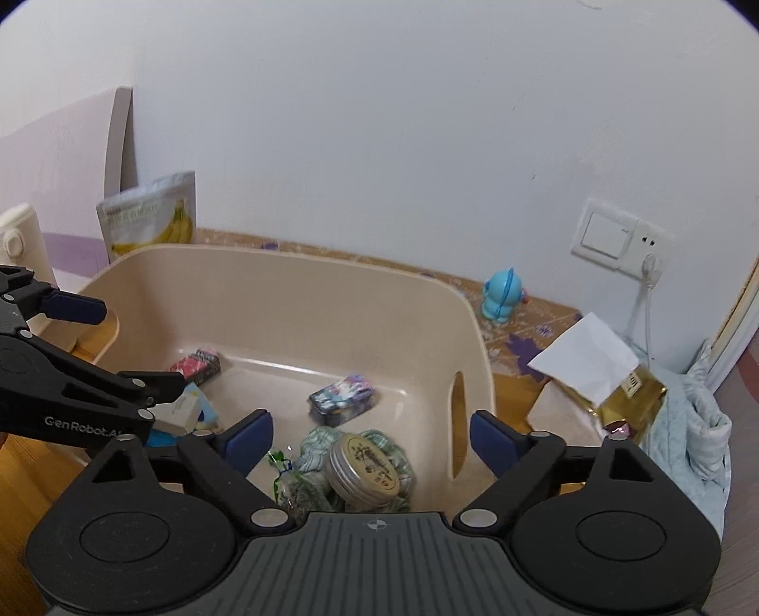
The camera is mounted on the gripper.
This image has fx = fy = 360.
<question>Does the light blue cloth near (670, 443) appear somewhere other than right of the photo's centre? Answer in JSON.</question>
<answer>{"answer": "no"}</answer>
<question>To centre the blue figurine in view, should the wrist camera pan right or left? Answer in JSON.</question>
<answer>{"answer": "right"}</answer>
